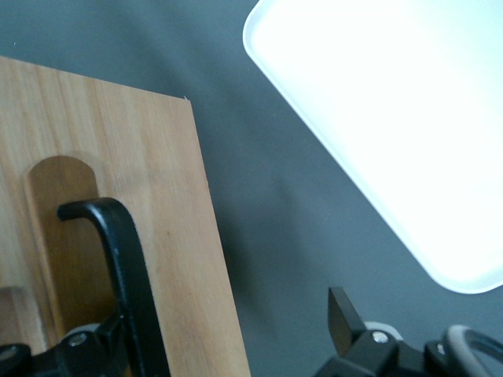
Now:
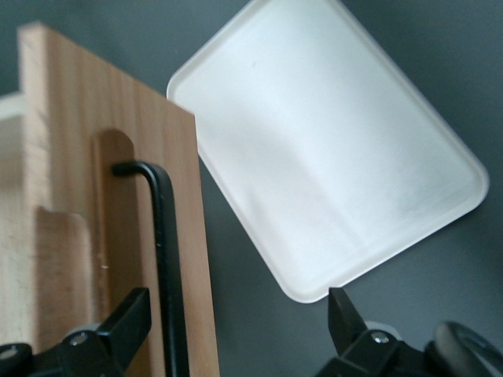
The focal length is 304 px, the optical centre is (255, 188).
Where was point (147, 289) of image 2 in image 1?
on the gripper
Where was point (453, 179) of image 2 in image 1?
out of view
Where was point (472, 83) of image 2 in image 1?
out of view
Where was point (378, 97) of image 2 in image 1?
out of view
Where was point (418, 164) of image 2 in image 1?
out of view
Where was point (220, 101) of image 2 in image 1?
[318, 31]
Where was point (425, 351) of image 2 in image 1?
on the gripper
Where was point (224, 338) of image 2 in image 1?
hidden
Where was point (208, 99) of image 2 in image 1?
[300, 31]
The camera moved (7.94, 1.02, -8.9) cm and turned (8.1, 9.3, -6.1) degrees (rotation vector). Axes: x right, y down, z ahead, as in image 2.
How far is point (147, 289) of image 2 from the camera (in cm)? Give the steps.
Same point in image 1: it moves with the camera, so can't triangulate
Depth by eye ≈ 13.8 cm
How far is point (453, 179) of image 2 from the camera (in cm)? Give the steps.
Same point in image 1: out of view, so can't triangulate
Depth by eye ≈ 34.5 cm
